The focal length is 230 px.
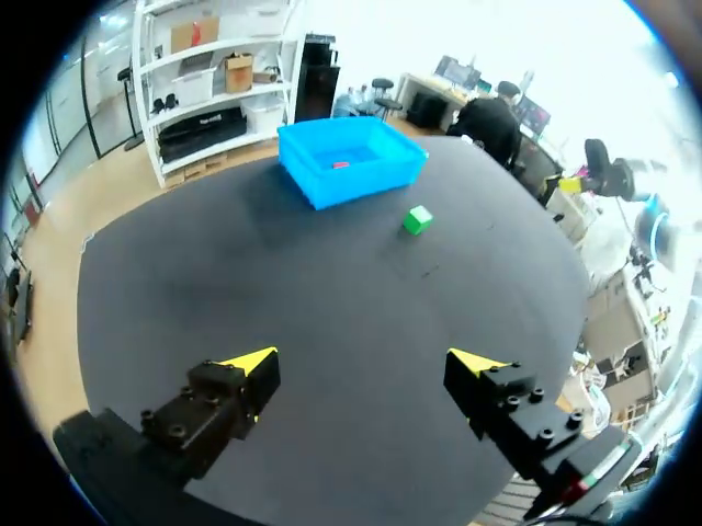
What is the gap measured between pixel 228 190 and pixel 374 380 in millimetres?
355

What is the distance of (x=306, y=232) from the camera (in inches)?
12.08

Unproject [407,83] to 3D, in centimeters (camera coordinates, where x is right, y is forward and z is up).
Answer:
(54.7, 205.5, 218.9)

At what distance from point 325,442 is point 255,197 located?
34.3 centimetres

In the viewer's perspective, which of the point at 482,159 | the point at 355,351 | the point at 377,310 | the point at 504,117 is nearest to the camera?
the point at 355,351

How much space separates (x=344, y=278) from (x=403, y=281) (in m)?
0.076

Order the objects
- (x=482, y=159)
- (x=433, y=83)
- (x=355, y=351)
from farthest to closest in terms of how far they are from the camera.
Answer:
1. (x=433, y=83)
2. (x=482, y=159)
3. (x=355, y=351)

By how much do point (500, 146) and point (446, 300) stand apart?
68.93 inches

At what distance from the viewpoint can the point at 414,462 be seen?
0.174m

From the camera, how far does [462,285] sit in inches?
12.53

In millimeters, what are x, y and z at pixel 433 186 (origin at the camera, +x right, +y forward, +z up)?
(152, 447, 171)

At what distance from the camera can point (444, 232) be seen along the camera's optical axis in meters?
0.372

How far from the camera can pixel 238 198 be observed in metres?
0.316

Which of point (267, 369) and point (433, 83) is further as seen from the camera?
point (433, 83)

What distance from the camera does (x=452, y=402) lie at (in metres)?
0.220

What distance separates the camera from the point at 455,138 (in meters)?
0.693

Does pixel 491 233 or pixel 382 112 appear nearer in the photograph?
pixel 491 233

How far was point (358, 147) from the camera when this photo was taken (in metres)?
0.460

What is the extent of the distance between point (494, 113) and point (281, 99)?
1.679 m

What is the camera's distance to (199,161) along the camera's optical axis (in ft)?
4.192

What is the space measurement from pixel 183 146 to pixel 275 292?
169.2cm

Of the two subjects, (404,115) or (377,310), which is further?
(404,115)

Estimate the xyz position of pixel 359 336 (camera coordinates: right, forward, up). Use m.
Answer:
(-0.002, 0.245, -0.075)
